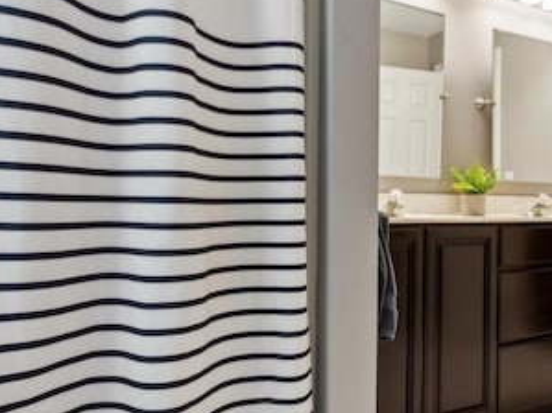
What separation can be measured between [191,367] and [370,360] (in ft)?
1.43

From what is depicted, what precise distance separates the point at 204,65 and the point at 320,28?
0.31 meters

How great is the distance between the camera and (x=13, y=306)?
872mm

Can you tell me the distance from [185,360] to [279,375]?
22cm

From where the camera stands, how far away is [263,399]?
1.06 metres

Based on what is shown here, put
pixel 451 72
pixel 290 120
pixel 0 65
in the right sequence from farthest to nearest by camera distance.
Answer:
pixel 451 72 > pixel 290 120 > pixel 0 65

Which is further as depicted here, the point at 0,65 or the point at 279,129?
the point at 279,129

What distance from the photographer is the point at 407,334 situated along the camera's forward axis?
1.53 metres

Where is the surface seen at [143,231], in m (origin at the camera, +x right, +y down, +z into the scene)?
(-0.22, 0.04, 0.93)

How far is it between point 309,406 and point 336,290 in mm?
257

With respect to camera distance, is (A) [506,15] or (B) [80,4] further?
(A) [506,15]

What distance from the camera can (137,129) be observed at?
937mm

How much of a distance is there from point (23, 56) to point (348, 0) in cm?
65

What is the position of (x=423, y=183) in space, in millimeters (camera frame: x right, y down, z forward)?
(706, -110, 2157)

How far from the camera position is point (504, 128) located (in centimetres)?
226

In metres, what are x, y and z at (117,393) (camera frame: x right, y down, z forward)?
(-0.26, 0.34, 0.95)

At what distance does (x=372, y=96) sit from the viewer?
1135 millimetres

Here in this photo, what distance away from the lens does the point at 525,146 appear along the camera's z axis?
90.3 inches

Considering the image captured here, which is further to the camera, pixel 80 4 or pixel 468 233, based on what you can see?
pixel 468 233

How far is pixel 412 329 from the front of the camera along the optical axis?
153 cm

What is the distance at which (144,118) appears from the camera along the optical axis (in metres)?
0.93

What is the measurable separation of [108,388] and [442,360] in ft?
3.54

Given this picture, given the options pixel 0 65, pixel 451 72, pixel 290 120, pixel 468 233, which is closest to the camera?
pixel 0 65
